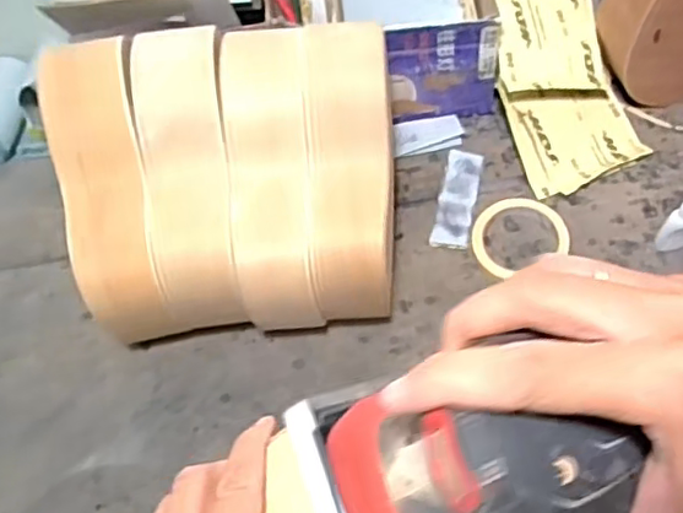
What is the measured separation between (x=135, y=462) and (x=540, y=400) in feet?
1.776

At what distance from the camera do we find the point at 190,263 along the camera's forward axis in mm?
617

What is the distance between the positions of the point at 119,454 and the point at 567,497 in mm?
545

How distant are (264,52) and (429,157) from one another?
263 mm

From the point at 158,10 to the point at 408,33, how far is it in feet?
0.798

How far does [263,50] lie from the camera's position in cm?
63.7

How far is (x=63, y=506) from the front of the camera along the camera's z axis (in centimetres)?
65.9

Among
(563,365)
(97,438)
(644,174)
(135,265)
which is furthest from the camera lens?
(644,174)

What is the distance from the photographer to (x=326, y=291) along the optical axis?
61.0cm

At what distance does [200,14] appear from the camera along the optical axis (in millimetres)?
722

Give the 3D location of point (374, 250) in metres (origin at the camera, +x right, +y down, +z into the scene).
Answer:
(0.030, -0.005, 0.610)

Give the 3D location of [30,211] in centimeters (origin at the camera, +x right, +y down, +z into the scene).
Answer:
(-34.0, -5.0, 85.3)

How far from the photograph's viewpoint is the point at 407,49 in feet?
2.482

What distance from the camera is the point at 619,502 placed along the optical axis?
22.6cm

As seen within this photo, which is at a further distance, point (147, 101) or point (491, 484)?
point (147, 101)

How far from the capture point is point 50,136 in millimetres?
646

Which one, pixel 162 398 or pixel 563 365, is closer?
pixel 563 365

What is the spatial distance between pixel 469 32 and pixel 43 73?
40.2 cm

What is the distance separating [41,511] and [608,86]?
0.721 metres

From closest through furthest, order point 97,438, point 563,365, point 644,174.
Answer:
point 563,365, point 97,438, point 644,174

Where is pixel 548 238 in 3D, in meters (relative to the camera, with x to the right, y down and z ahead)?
(0.224, -0.019, 0.753)

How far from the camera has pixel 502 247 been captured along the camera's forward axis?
2.445ft
